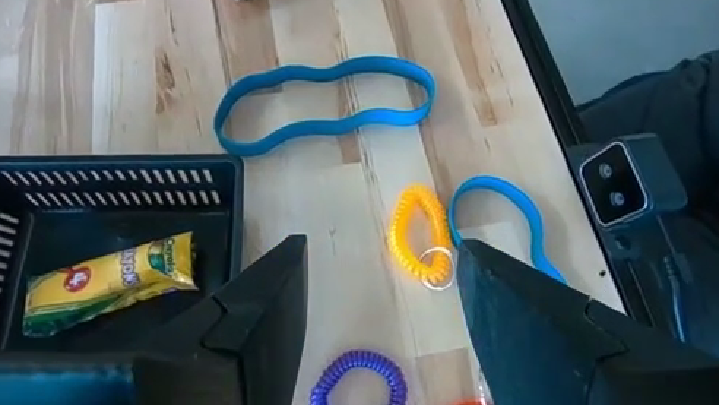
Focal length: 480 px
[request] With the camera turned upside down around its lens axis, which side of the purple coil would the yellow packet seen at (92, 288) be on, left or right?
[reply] Right
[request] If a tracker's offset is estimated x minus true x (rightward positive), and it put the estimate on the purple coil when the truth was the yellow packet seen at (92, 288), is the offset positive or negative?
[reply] Positive
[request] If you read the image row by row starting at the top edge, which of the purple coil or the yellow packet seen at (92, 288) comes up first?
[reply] The yellow packet
